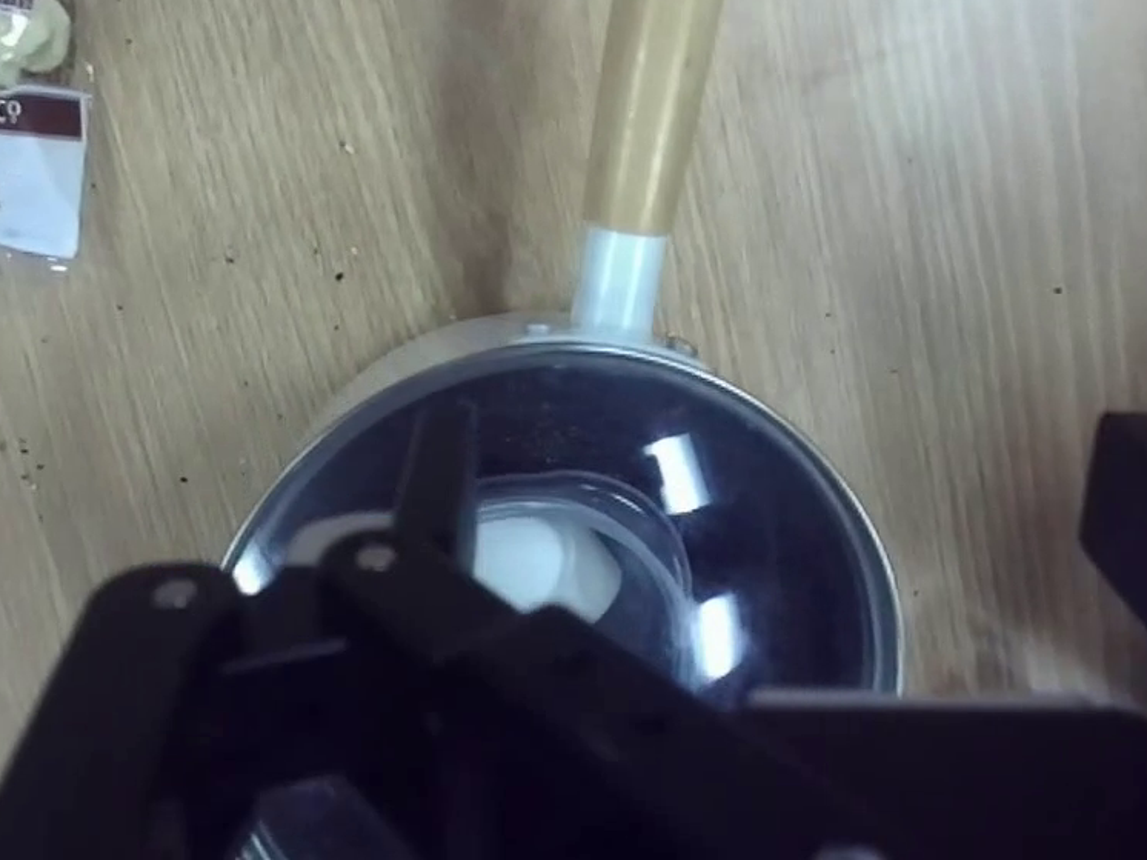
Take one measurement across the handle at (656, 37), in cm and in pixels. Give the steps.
Real span: about 2.4 cm
Opposite edges: (608, 28), (712, 48)
Span in the image = sqrt((712 - 608)^2 + (48 - 28)^2) = 106 px
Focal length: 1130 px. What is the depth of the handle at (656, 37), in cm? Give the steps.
Depth = focal length * real span / span in the image = 1130 * 2.4 / 106 = 25.6 cm
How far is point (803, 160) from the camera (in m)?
0.344
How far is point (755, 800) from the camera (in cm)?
7.4
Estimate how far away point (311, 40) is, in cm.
32.3
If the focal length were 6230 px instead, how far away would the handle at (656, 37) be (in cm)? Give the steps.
Depth = focal length * real span / span in the image = 6230 * 2.4 / 106 = 141.1 cm
